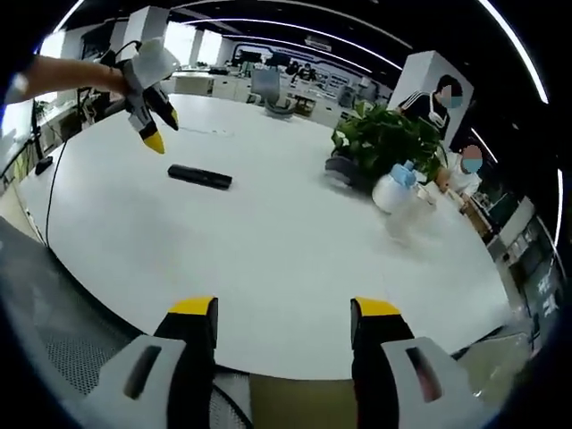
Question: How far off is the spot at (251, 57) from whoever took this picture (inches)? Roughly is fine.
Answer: 148 inches or so.

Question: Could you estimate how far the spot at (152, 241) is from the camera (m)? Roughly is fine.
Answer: Depth: 0.24 meters.

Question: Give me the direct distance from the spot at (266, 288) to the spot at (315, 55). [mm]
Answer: My estimate is 5707 millimeters.

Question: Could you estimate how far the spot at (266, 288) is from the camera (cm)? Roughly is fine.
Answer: Depth: 25 centimeters.

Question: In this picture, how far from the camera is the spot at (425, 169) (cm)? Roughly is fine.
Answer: Its depth is about 49 centimeters.

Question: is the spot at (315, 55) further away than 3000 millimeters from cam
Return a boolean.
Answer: true

